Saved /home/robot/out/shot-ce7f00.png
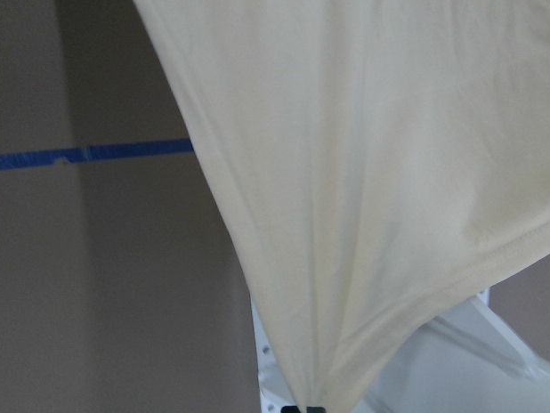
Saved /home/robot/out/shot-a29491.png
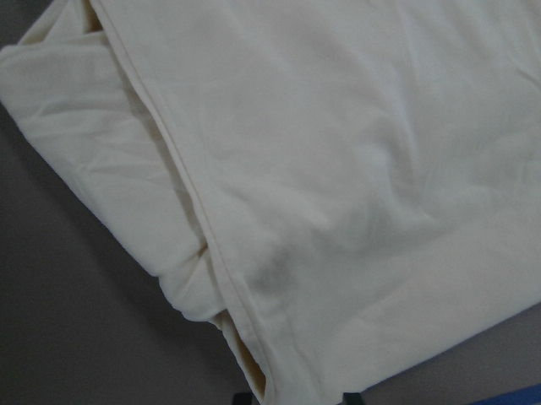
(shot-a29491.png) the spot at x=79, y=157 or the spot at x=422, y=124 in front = spot at x=79, y=157
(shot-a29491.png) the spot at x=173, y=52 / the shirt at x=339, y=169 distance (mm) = 96
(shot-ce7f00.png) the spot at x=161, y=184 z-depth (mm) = 297
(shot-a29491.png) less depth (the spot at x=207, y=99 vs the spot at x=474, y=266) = spot at x=207, y=99
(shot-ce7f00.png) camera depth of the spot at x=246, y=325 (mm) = 338
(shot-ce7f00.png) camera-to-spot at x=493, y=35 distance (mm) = 312
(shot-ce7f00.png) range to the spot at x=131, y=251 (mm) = 299
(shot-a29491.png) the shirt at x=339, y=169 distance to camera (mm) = 195
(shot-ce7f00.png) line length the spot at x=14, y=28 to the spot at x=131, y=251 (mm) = 159
